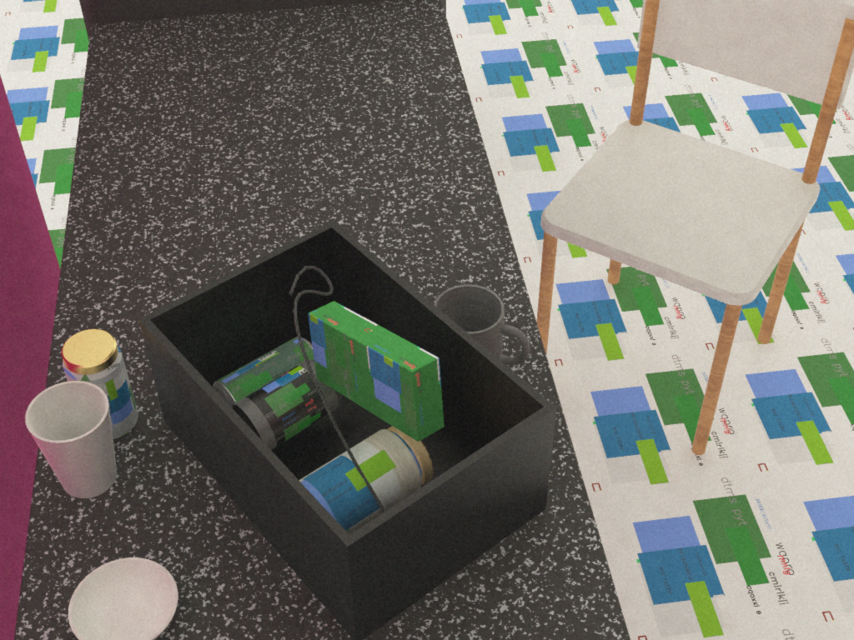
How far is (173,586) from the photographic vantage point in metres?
1.184

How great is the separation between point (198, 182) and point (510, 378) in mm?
713

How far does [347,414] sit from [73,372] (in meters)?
0.315

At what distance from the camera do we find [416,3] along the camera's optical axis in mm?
2066

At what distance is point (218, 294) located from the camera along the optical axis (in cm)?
130.4

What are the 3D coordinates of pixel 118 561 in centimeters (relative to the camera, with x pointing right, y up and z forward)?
(-32.0, -25.0, 120.6)

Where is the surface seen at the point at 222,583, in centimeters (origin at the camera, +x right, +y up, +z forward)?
(-21.4, -27.6, 121.8)

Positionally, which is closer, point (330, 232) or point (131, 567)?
point (131, 567)

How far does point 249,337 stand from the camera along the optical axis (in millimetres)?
1379

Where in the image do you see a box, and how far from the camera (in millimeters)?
(377, 370), 1186 millimeters

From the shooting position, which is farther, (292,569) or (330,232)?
(330,232)

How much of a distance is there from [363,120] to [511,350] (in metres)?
0.539

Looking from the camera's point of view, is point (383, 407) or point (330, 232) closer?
point (383, 407)

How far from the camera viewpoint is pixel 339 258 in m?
1.389

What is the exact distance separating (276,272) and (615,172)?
1.182m

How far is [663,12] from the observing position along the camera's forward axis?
2.286m

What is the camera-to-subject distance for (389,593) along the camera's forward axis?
3.777 ft

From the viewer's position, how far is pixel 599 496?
7.710ft

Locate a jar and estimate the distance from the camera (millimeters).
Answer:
(382, 468), 1228 millimeters
